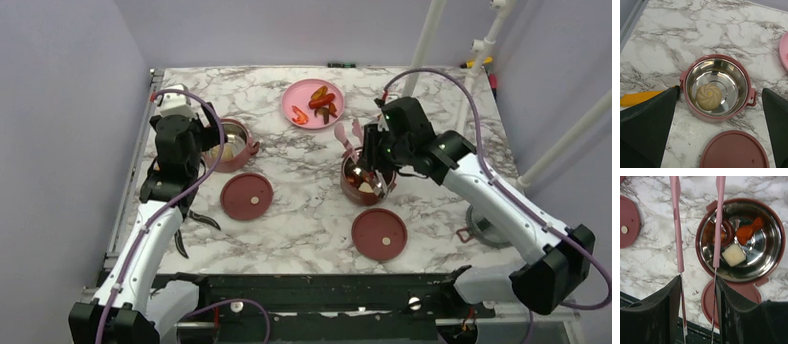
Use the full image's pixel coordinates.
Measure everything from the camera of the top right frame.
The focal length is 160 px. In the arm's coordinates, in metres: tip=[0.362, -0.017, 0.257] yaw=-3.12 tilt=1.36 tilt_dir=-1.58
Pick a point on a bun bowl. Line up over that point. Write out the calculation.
Bun bowl: at (716, 119)
Where the gripper would land: (703, 129)
Gap right in the image ≈ 0.021 m
Gap up in the image ≈ 0.011 m
Image right, in the arm's axes = (cos(yaw), sin(yaw)) = (cos(-3.12), sin(-3.12)) = (-1.000, -0.022)
Image up, in the arm's axes = (-sin(yaw), cos(yaw)) = (0.022, -1.000)
Move = gap right × image right + gap up × image up = 0.021 × (-1.000, -0.022) + 0.011 × (0.022, -1.000) = (-0.021, -0.011) m
New position = tip + move = (0.362, -0.017) + (-0.021, -0.011) = (0.341, -0.028) m
Length of the move = √((-0.021)² + (-0.011)²) = 0.024 m
Lined up to begin with (within 0.02 m)? 0.024 ≥ 0.02, so no
